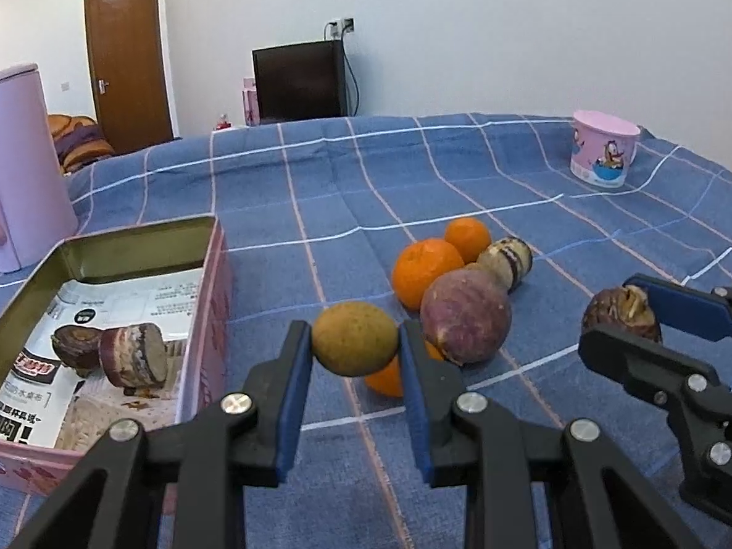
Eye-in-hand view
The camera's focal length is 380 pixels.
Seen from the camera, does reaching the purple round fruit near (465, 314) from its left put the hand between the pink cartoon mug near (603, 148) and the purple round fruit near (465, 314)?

no

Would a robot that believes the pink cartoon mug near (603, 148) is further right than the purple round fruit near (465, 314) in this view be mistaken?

no

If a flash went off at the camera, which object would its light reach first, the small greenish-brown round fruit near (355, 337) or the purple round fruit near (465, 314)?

the small greenish-brown round fruit

